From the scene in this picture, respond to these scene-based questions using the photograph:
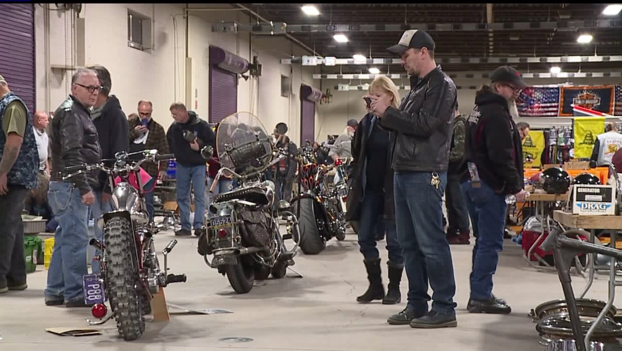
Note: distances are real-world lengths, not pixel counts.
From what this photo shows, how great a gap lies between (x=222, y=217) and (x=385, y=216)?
137 cm

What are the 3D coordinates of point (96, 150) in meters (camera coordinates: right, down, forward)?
(-1.40, -0.17, 10.12)

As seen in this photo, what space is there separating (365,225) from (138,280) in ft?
7.58

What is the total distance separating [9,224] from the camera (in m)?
11.0

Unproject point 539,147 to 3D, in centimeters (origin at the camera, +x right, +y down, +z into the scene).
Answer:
(426, -52, 2891)

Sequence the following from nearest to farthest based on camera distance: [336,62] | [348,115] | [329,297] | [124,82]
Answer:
[329,297] → [124,82] → [336,62] → [348,115]

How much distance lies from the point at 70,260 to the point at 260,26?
72.8ft

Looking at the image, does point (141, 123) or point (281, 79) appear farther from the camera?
point (281, 79)

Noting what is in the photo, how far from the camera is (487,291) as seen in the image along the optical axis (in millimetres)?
9742

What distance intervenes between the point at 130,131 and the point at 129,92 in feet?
17.7

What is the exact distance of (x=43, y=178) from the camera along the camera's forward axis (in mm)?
17766

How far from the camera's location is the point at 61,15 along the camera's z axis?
64.7ft

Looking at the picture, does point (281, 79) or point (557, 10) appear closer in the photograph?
point (557, 10)

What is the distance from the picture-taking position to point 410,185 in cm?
841

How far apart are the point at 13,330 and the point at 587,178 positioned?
519 centimetres

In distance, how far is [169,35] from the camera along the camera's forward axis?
1087 inches

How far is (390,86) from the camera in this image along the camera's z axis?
987 cm

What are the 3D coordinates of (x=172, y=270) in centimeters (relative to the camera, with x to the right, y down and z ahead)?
(-122, 84, 1366)

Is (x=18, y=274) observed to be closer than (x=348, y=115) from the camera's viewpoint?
Yes

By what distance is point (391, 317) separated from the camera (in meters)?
9.05

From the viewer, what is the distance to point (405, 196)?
855 centimetres

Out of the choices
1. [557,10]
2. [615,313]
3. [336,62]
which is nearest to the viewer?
[615,313]

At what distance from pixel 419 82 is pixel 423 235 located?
0.93 metres
